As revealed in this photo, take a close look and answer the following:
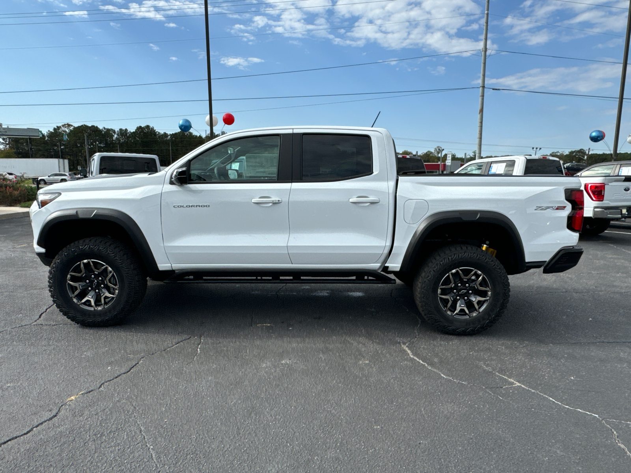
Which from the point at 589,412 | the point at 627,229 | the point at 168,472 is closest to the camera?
the point at 168,472

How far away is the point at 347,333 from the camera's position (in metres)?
4.03

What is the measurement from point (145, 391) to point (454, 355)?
2.45m

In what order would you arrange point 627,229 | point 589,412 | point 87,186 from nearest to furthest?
point 589,412, point 87,186, point 627,229

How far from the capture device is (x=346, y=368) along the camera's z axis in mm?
3307

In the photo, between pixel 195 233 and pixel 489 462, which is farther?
pixel 195 233

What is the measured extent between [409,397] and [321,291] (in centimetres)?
267

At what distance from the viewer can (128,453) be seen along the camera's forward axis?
2.29 m

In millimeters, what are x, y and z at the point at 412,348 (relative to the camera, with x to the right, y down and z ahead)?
(855, 984, 3701)

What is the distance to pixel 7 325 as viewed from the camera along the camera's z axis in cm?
417

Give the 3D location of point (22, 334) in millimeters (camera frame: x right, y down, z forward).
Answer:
(-2747, 916, 3947)

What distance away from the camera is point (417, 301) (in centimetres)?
396

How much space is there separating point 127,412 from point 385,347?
210 centimetres

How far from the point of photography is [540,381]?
3.12m

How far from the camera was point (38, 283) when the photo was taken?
5.77 metres

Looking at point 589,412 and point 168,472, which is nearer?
point 168,472

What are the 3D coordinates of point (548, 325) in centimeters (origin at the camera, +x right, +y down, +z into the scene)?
(239, 91, 431)

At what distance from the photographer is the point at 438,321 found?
3.92 m

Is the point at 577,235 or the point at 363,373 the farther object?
the point at 577,235

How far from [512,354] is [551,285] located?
2857 mm

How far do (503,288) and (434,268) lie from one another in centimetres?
65

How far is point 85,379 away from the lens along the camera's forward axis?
3092 millimetres

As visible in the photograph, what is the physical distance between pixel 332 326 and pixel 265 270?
89 centimetres
